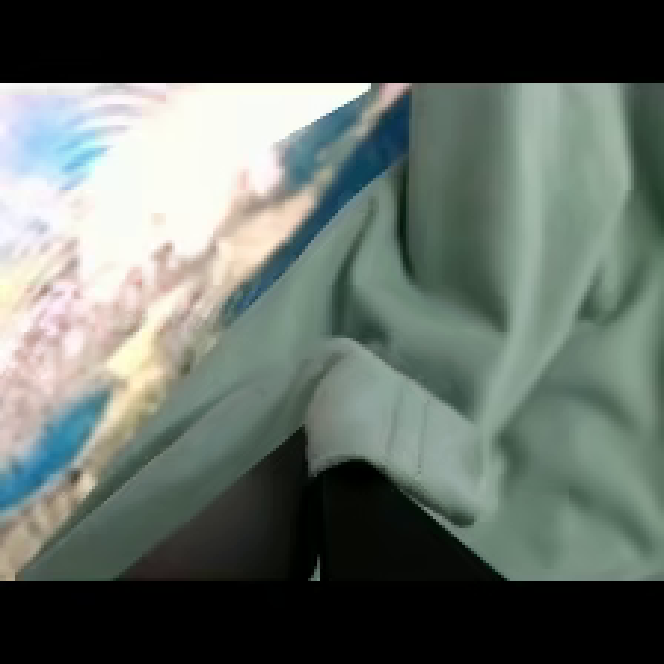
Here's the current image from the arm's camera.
The spot at pixel (214, 140) has a depth from the camera of 26.8 cm.
The camera is separated from the spot at pixel (345, 137) by 28.4 cm.
The spot at pixel (327, 143) and the spot at pixel (265, 143) are 2.6 cm apart.
From the viewpoint of this photo, the spot at pixel (327, 143) is 28.3 cm away.
Relative to the camera, the spot at pixel (111, 274) sits at a depth of 26.6 cm.
The Euclidean distance from the spot at pixel (214, 140) to the spot at pixel (345, 137) measures 5.3 cm.
Looking through the camera, the spot at pixel (51, 137) is about 24.8 cm away.
